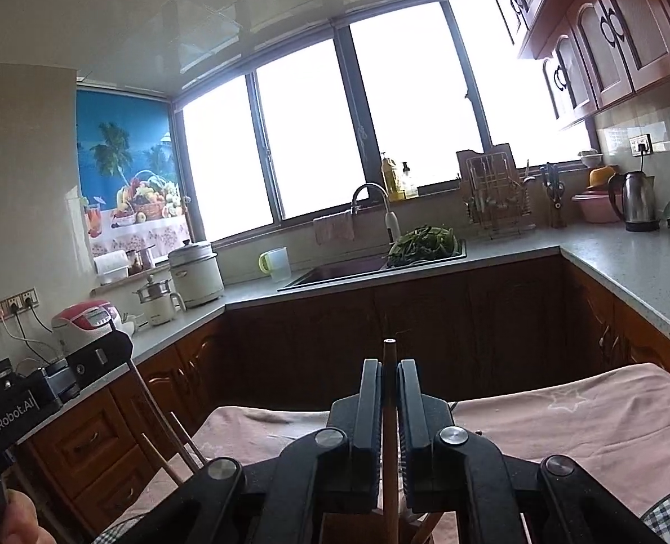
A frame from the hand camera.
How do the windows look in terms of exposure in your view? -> They are overexposed, with the outside washed out to white.
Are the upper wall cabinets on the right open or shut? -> Shut
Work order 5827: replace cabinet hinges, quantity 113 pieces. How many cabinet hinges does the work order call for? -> 113 pieces
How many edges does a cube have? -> 12 edges
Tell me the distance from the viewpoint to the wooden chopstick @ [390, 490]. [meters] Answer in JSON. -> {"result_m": 0.10}
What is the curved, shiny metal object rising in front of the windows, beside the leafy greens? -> It is a kitchen faucet.
